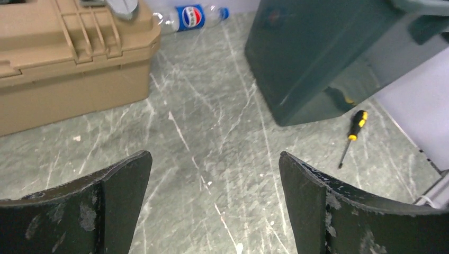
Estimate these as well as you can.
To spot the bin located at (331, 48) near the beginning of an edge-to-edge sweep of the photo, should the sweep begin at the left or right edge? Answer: Right
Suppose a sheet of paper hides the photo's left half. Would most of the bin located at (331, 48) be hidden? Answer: No
